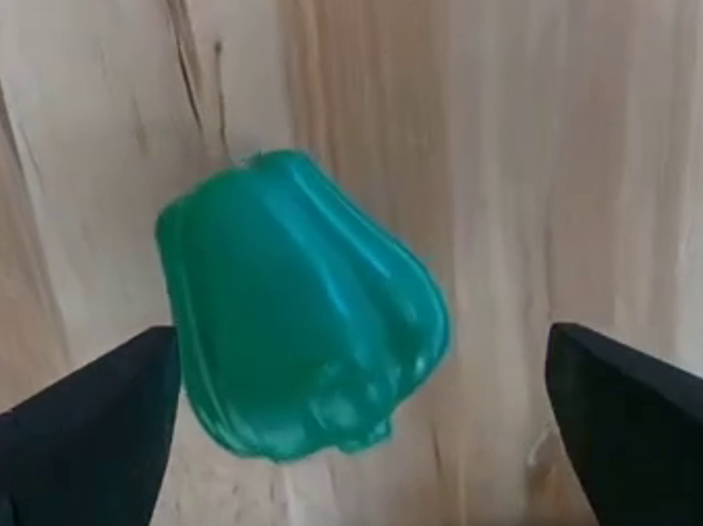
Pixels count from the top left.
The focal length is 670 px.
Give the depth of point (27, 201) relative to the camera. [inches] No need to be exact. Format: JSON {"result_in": 5}
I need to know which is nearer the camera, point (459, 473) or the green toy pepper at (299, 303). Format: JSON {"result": "green toy pepper at (299, 303)"}
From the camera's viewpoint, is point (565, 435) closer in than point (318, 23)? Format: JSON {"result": true}
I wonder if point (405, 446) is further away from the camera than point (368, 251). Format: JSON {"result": true}
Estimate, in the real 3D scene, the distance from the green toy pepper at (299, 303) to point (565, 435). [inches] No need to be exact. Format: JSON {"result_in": 2}
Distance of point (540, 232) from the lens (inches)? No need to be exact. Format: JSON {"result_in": 6}
